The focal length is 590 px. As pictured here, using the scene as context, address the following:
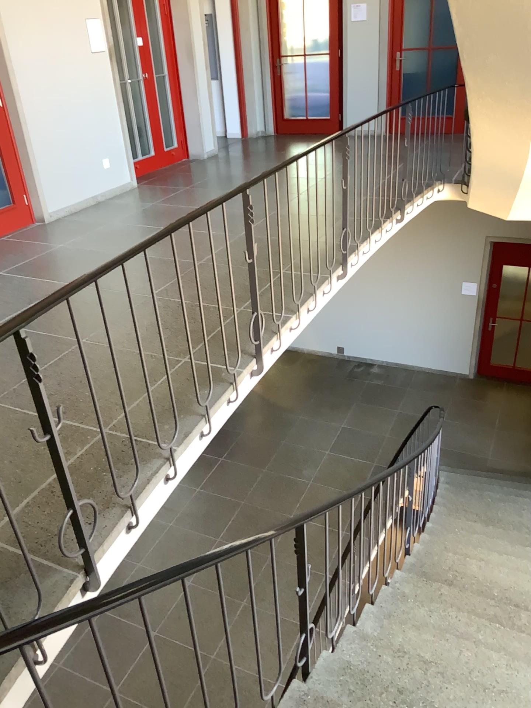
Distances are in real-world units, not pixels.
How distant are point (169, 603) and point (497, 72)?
270 centimetres

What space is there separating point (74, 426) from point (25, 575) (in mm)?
647

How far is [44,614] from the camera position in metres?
1.65

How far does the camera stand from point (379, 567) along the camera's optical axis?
11.5 feet

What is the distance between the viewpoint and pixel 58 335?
3.23 metres

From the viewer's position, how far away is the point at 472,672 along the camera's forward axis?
2.85 meters

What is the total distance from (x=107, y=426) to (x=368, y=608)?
1831mm

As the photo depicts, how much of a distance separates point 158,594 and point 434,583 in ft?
8.79

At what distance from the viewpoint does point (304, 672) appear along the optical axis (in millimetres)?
2570

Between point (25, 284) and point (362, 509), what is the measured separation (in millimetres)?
2837

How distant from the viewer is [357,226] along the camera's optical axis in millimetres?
4477

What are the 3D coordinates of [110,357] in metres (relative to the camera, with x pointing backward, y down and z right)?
(-1.88, 0.03, -0.49)

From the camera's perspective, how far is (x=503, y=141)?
3.63 m

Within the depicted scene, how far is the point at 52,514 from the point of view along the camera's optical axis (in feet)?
6.96

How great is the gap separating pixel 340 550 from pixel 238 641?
91 centimetres

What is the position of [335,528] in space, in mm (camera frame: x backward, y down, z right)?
(-2621, 811, 314)

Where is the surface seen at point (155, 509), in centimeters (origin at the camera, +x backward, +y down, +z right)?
(-240, 66, -45)

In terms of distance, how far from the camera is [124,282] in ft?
7.02
